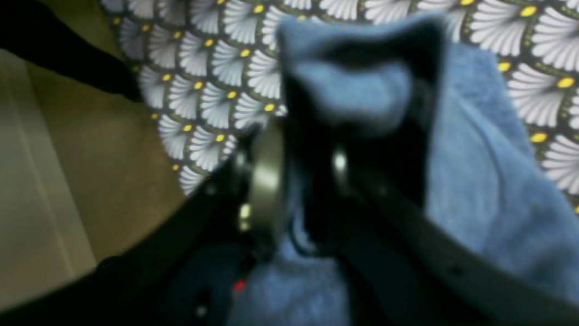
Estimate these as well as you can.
- In this picture, how far from the camera is the spot at pixel (502, 16)?
[1] 22.8 cm
[2] 14.6 cm
[3] 9.4 cm
- [2]
- Estimate how far from the lens the spot at pixel (551, 41) is.
[1] 4.1 cm
[2] 14.0 cm
[3] 7.6 cm
- [2]
- Quick one: the spot at pixel (422, 15) or the spot at pixel (132, 170), which is farther out from the camera?
[1] the spot at pixel (422, 15)
[2] the spot at pixel (132, 170)
- [2]
